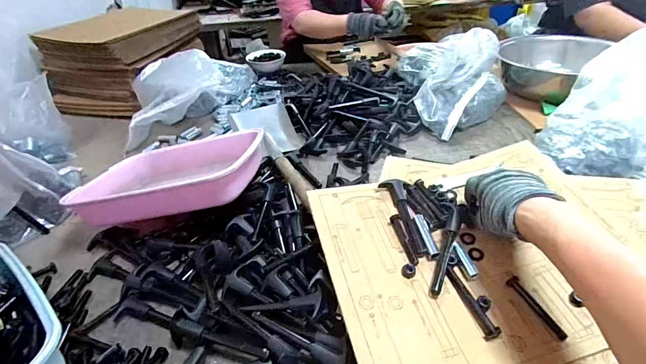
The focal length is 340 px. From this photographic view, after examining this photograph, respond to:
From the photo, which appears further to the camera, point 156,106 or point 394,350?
point 156,106

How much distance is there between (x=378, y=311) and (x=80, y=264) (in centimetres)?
49.6

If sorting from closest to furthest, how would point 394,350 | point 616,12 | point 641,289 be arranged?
1. point 641,289
2. point 394,350
3. point 616,12

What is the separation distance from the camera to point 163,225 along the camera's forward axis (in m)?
0.622

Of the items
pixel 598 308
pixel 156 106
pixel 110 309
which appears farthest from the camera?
pixel 156 106

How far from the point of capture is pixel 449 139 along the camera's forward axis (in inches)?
31.94

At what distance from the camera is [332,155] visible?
782mm

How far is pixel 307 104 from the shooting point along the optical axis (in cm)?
91.9

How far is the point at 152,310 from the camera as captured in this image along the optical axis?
18.51 inches

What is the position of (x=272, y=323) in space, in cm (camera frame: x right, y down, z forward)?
(-6.4, 17.7, 42.9)

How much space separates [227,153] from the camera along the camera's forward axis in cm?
71.0

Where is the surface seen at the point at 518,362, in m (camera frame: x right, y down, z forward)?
(0.202, 0.186, 0.354)

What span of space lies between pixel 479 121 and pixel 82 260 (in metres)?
0.879

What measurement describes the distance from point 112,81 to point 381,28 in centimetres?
87.1

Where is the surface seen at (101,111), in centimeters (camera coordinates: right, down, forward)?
(-65.4, -20.8, 101.0)

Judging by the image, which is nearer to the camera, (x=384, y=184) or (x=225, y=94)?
(x=384, y=184)

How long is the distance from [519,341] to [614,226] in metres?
0.216

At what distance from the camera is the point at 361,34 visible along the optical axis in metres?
1.209

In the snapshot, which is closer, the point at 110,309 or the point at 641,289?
the point at 641,289

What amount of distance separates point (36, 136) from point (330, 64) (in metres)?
0.935

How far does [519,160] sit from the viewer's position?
0.543m

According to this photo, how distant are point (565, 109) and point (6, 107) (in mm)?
1383

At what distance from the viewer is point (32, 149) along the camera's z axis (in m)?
0.872
